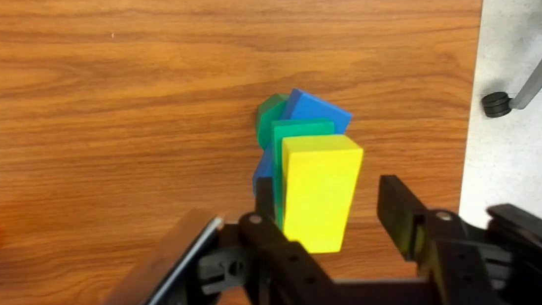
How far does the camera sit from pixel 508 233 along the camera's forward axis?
0.114m

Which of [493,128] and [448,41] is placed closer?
[448,41]

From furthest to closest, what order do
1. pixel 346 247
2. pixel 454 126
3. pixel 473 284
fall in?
1. pixel 346 247
2. pixel 454 126
3. pixel 473 284

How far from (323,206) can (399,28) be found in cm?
14.3

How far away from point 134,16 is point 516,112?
113.1 centimetres

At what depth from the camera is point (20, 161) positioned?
0.816 feet

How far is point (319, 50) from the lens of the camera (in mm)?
241

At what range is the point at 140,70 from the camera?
0.237 metres

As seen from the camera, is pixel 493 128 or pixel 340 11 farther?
pixel 493 128

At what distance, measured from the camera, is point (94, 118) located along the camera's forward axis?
244 millimetres

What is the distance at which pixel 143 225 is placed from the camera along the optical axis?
0.876 ft

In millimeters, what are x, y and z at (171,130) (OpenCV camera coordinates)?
(-68, -15, 249)

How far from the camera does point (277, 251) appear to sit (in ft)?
0.321

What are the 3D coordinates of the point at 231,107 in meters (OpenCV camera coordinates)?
(-0.027, -0.030, 0.247)

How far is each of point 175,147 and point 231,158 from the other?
3.9 centimetres

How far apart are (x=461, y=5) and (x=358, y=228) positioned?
16.8 cm

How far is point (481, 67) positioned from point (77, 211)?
105.8cm

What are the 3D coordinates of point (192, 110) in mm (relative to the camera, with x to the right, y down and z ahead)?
(-54, -28, 246)

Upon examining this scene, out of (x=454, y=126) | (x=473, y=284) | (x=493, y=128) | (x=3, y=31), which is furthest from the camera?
(x=493, y=128)

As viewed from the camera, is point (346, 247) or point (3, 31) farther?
point (346, 247)

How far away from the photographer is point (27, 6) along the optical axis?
8.81 inches

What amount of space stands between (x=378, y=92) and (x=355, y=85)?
16 millimetres

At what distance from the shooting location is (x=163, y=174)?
0.257 m
